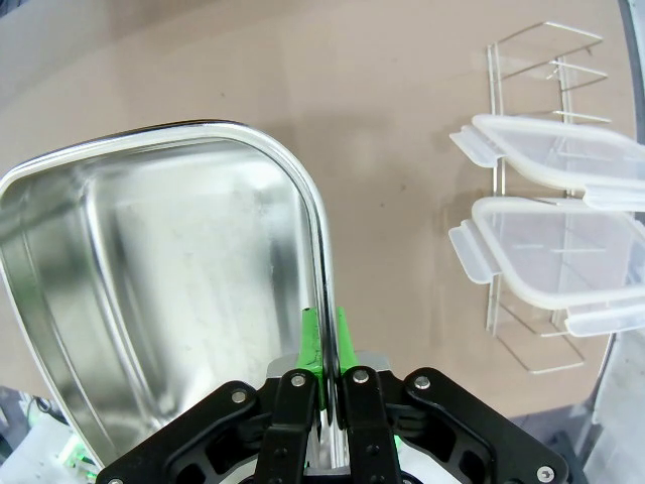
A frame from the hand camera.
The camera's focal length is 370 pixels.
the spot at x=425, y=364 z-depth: 15.2 in
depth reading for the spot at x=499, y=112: 12.4 in
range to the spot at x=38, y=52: 12.1 in
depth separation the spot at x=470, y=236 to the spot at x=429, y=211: 3.0 in
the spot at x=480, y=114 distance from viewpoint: 12.5 in
